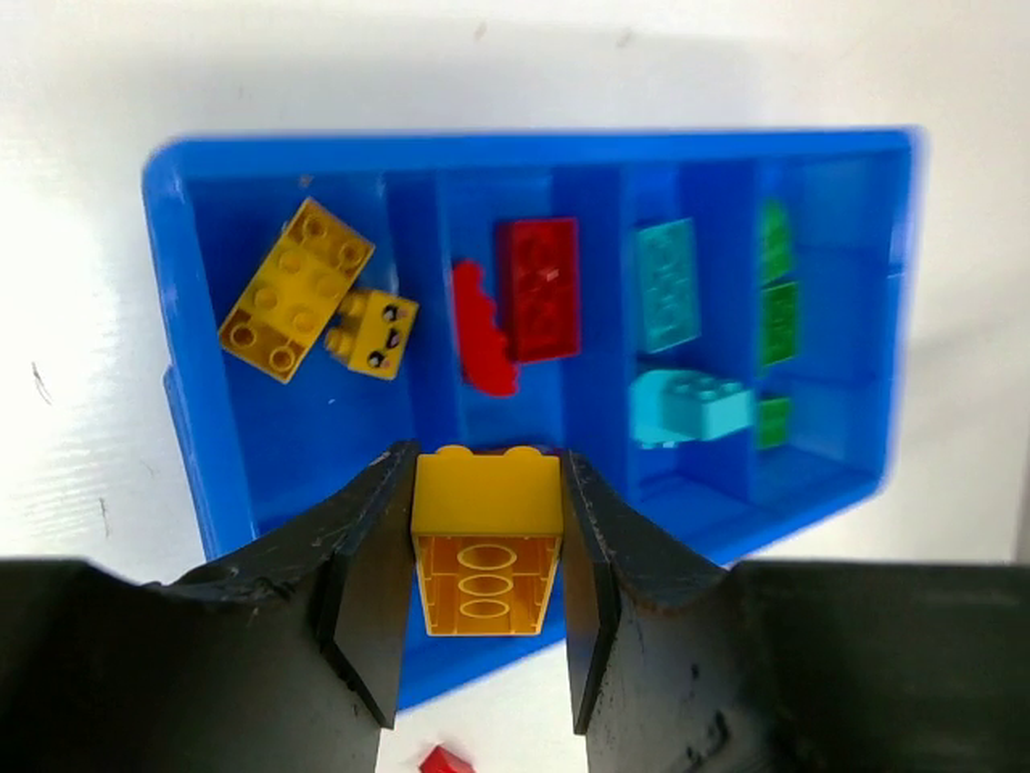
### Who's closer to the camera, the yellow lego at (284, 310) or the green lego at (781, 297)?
the yellow lego

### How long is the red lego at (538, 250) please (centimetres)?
6.3 cm

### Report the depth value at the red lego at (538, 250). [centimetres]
28.4 cm

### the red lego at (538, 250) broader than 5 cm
no

